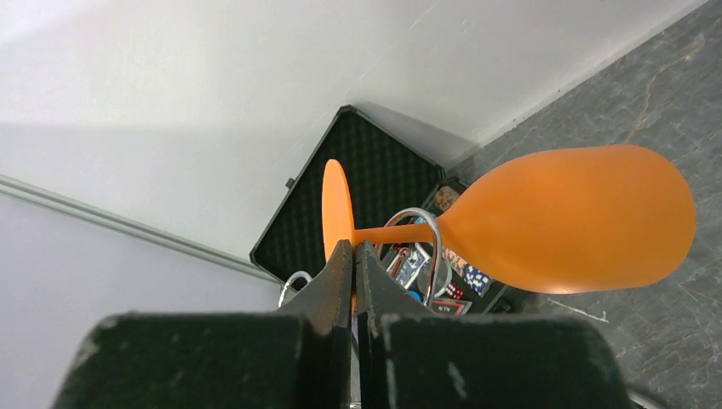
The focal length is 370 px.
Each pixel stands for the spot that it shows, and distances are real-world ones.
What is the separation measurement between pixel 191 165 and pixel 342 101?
0.353m

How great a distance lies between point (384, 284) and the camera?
3.81 inches

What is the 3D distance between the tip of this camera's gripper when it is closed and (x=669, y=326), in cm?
37.7

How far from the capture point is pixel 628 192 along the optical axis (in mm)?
135

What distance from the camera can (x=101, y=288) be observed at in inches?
32.07

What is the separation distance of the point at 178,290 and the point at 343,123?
634mm

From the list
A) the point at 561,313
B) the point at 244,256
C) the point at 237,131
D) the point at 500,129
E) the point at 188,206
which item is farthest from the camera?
the point at 244,256

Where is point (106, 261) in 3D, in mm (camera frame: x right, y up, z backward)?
(-584, -128, -845)

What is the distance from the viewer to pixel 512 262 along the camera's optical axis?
0.145m

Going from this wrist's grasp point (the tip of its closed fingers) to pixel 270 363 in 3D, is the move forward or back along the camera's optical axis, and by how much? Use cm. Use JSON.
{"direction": "back", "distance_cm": 11.8}

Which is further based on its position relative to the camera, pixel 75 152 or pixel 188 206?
pixel 188 206

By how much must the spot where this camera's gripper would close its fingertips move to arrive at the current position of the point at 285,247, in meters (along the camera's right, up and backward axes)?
(-0.132, -0.059, -0.519)

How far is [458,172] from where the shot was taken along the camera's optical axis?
667mm

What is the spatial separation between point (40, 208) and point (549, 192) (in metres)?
1.024

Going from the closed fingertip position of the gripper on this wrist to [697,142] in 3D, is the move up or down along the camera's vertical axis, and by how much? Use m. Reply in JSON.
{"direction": "up", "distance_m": 0.085}

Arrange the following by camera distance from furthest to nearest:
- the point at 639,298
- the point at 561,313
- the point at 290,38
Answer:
the point at 290,38
the point at 561,313
the point at 639,298

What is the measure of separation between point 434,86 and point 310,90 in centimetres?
20.3

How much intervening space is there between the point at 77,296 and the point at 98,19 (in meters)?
0.576

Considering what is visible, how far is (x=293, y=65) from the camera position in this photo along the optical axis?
0.572 m

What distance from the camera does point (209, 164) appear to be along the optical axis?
0.748m

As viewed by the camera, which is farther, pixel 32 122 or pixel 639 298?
pixel 32 122

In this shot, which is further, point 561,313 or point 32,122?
point 32,122

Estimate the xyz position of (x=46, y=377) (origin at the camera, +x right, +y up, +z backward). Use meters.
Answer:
(-0.595, -0.325, -0.695)

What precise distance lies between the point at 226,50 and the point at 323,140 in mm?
198

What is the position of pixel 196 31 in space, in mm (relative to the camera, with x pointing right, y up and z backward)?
(-238, 253, -533)

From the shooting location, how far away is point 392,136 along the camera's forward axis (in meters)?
0.603

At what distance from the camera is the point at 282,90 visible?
609mm
